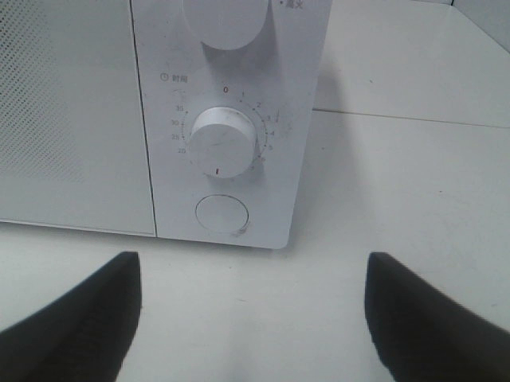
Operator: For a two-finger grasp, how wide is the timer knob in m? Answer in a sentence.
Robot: The physical width of the timer knob comes out to 0.04 m.
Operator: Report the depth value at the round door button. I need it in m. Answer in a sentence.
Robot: The depth of the round door button is 0.27 m.
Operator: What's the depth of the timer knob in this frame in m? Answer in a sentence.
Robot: From where the picture was taken, the timer knob is about 0.21 m away.
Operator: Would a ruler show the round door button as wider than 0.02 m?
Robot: Yes.
